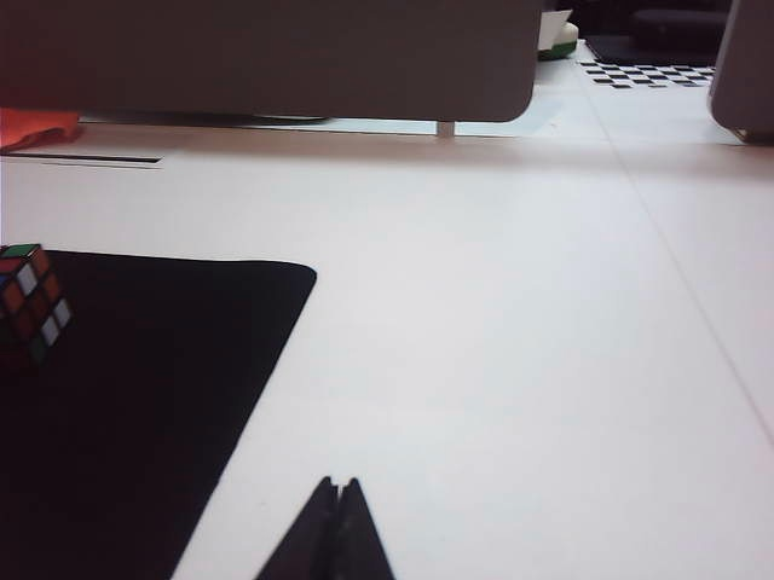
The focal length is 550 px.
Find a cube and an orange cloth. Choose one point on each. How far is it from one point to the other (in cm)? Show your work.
Cube: at (36, 314), depth ~ 33.1 cm
Orange cloth: at (22, 127), depth ~ 69.1 cm
Offset in the image plane ~ 33.3 cm
Depth offset = 69.1 - 33.1 = 36.0 cm
Total distance = sqrt(offset in the image plane**2 + depth offset**2) = sqrt(33.3**2 + 36.0**2) = 49.0 cm
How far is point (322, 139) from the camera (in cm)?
69.9
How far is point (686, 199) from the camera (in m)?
0.529
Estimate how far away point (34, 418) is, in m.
0.296
